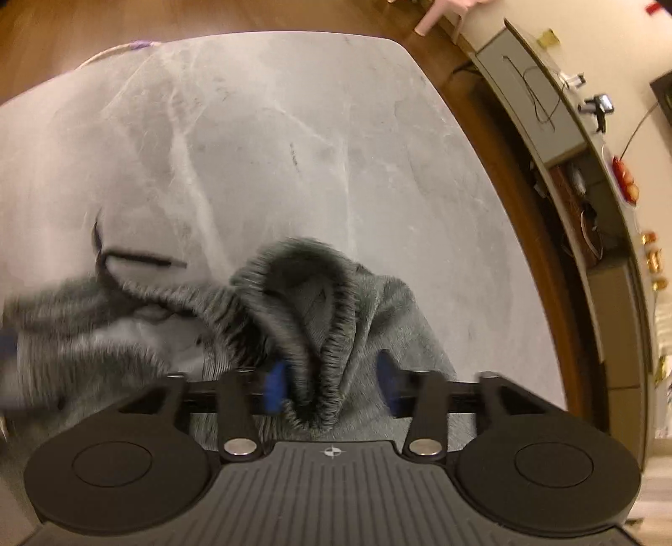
the point at (134,179) vs the point at (458,62), which is further away
Answer in JSON.
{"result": "point at (458,62)"}
the point at (570,270) vs the point at (89,239), which is further away
Answer in JSON.
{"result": "point at (570,270)"}
the point at (576,162) vs the point at (583,308), which is further away
Answer in JSON.
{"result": "point at (583,308)"}
The point at (517,195) is how far from the camera (m)? Answer in JSON.
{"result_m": 1.181}
I need the actual distance from the point at (576,162) to the point at (517,195), not the on-screen one. In m, please. Answer in JSON.
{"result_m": 0.343}
